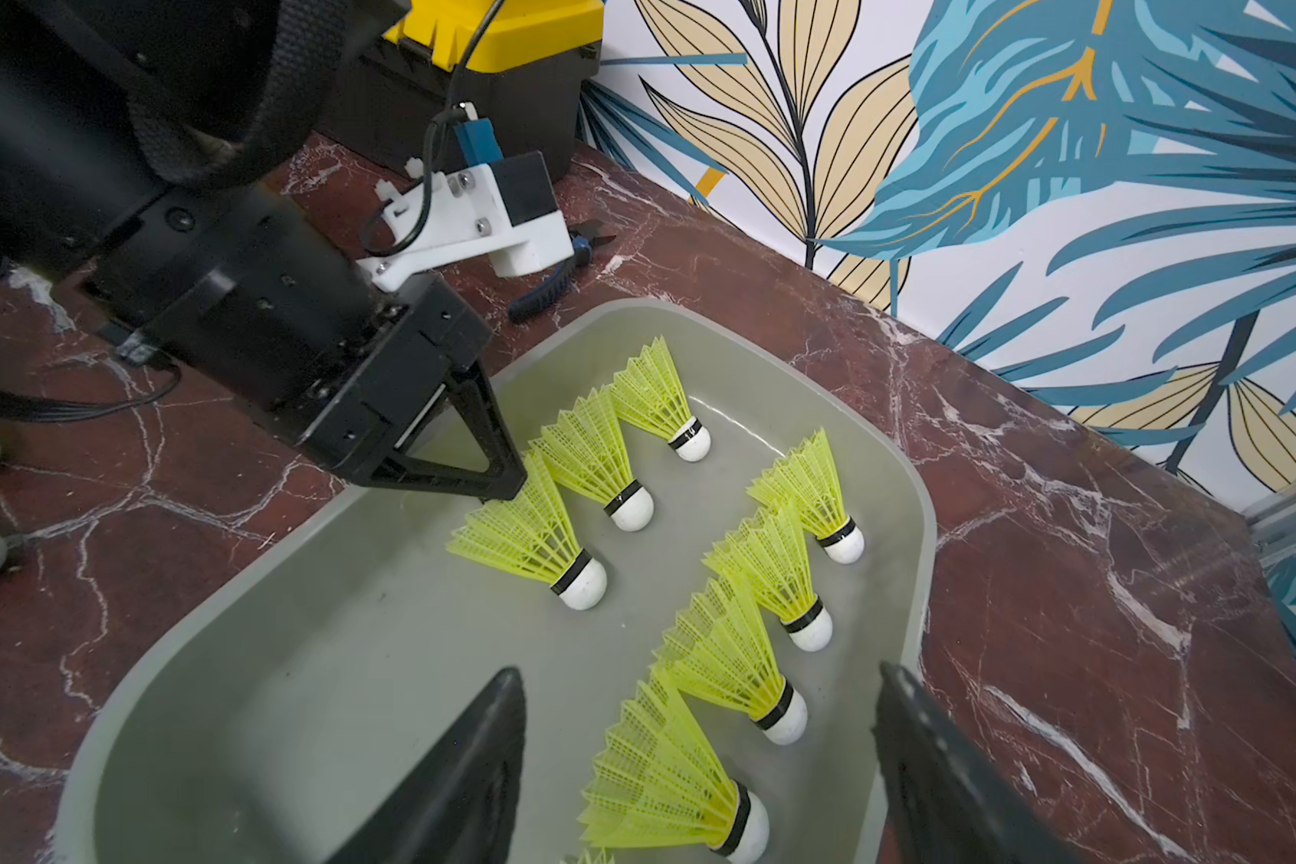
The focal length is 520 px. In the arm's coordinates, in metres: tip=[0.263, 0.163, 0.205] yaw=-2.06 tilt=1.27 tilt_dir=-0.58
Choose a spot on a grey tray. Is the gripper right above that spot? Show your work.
Grey tray: at (284, 705)
Going straight down, the gripper lands at: (586, 837)
Error right in the picture ≈ -0.136 m
Error up in the picture ≈ 0.038 m
Picture right, in the arm's axes = (cos(yaw), sin(yaw)) = (cos(-2.06), sin(-2.06)) = (-0.470, -0.883)
Picture up, in the arm's axes = (-sin(yaw), cos(yaw)) = (0.883, -0.470)
Move = error right * picture right + error up * picture up = -0.136 * (-0.470, -0.883) + 0.038 * (0.883, -0.470) = (0.097, 0.102) m
New position = tip + move = (0.263, 0.163) + (0.097, 0.102) = (0.360, 0.265) m
Distance to move = sqrt(0.097^2 + 0.102^2) = 0.141 m
Lined up (within 0.02 m)? 0.141 >= 0.02, so no
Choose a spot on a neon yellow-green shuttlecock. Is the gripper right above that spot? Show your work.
Neon yellow-green shuttlecock: at (800, 482)
Going straight down, the gripper lands at: (586, 837)
Error right in the picture ≈ 0.103 m
Error up in the picture ≈ 0.165 m
Picture right, in the arm's axes = (cos(yaw), sin(yaw)) = (cos(-2.06), sin(-2.06)) = (-0.470, -0.883)
Picture up, in the arm's axes = (-sin(yaw), cos(yaw)) = (0.883, -0.470)
Move = error right * picture right + error up * picture up = 0.103 * (-0.470, -0.883) + 0.165 * (0.883, -0.470) = (0.097, -0.168) m
New position = tip + move = (0.263, 0.163) + (0.097, -0.168) = (0.360, -0.005) m
Distance to move = sqrt(0.097^2 + (-0.168)^2) = 0.194 m
Lined up (within 0.02 m)? 0.194 >= 0.02, so no
